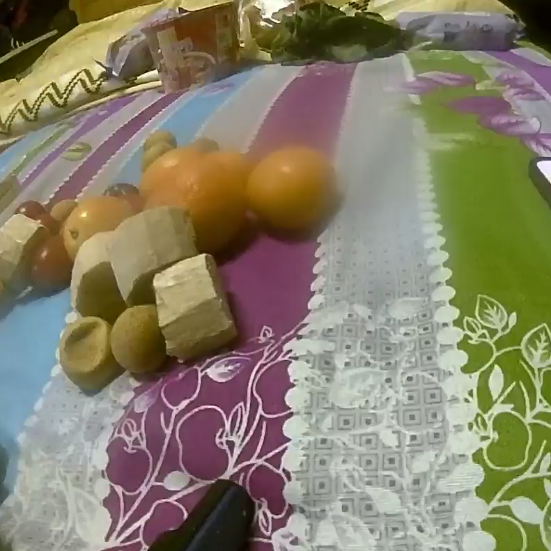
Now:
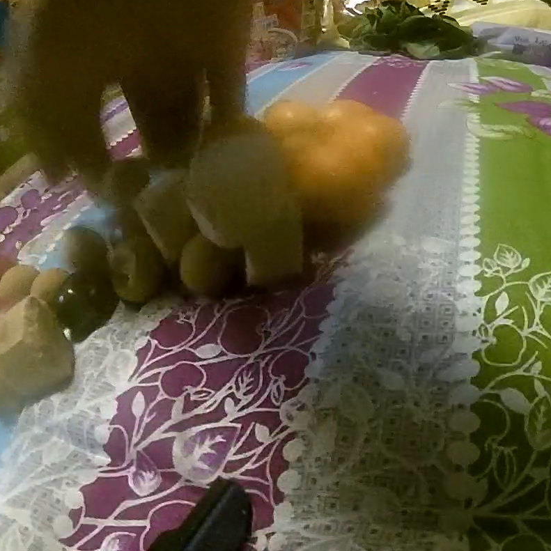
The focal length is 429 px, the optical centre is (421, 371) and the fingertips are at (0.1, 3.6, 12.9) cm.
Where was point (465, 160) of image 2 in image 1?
[418, 181]
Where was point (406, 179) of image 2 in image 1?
[356, 218]
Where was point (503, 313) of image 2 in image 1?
[500, 395]
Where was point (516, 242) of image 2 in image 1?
[497, 290]
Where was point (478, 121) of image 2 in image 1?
[425, 129]
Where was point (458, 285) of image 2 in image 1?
[440, 358]
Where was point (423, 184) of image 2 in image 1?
[377, 224]
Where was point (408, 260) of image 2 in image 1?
[377, 336]
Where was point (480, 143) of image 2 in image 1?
[432, 158]
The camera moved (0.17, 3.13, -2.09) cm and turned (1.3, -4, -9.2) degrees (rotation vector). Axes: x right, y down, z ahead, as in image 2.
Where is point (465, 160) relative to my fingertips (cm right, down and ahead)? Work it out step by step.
Same point in image 1: (418, 181)
Lens distortion: too large to triangulate
Depth ~ 20.7 cm
Right of the camera ~ 2.3 cm
Down from the camera ~ -11.2 cm
From the fingertips = (right, down, depth) - fingertips = (2.3, -11.2, 20.7) - (0.1, 3.6, 12.9) = (2.2, -14.8, 7.8) cm
Between the fingers? no
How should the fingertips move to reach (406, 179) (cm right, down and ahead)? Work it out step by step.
Same point in image 1: (356, 218)
Lens distortion: too large to triangulate
Depth ~ 19.4 cm
Right of the camera ~ -0.7 cm
Down from the camera ~ -9.4 cm
From the fingertips = (right, down, depth) - fingertips = (-0.7, -9.4, 19.4) - (0.1, 3.6, 12.9) = (-0.8, -13.0, 6.5) cm
Between the fingers? no
